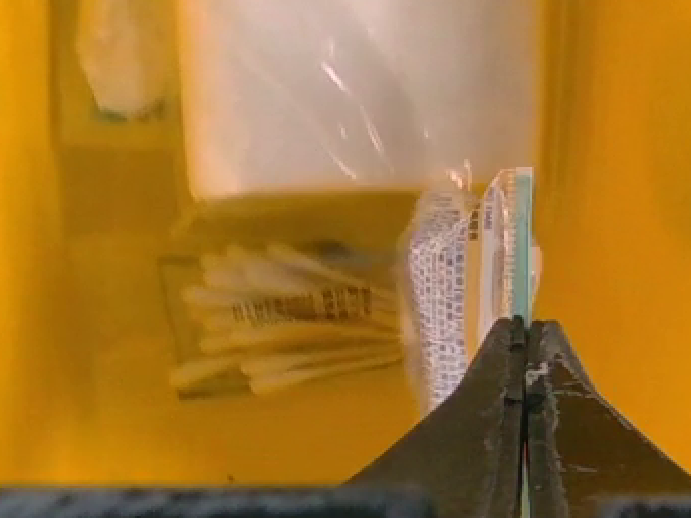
Q1. Determine whether point (266, 21) is located at a distance greater than 460 mm from the camera.
A1. nope

Q2. Need to know the nearer one: point (565, 59) or point (240, 470).
A2. point (565, 59)

Q3. Please tell me the depth of point (173, 314) as seen from the camera. Give it in millimeters. Number only.
A3. 269

